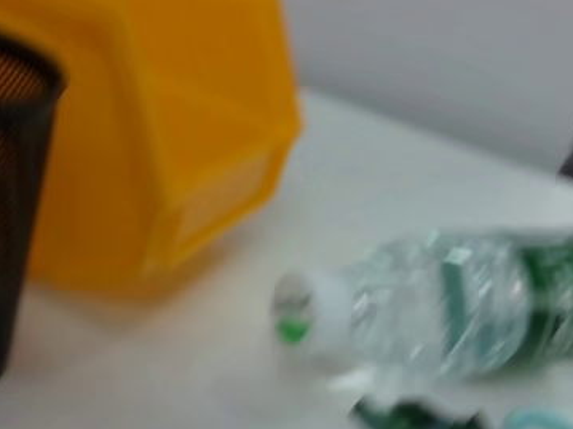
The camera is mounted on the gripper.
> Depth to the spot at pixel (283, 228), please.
0.517 metres.
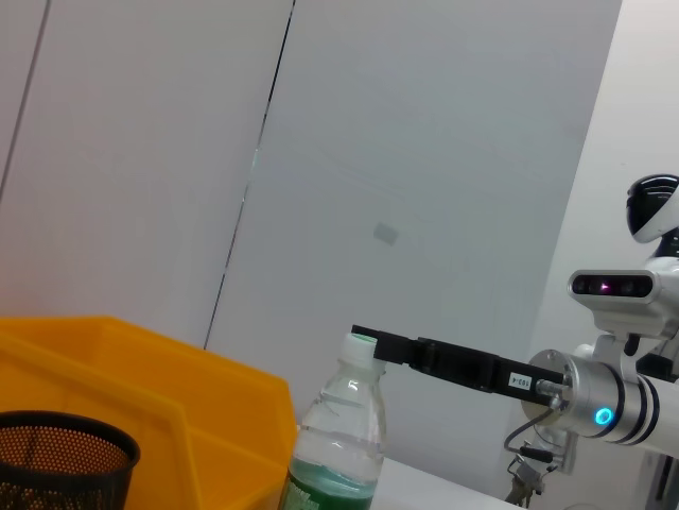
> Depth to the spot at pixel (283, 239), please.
0.847 metres.
